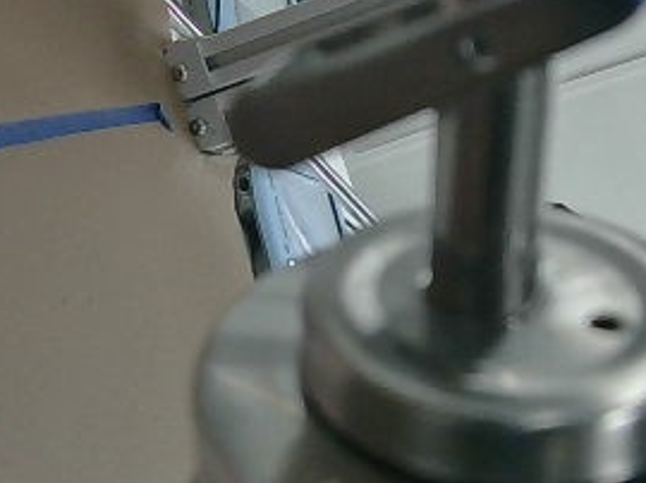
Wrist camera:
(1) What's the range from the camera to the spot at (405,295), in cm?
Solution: ~16.9 cm
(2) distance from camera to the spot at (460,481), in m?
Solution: ~0.149 m
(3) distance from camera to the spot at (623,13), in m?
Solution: ~0.145 m
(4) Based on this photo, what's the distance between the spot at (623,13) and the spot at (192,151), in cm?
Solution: ~50.6 cm
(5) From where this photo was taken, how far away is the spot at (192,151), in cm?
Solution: ~63.7 cm
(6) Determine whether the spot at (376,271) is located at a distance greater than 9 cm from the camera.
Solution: Yes
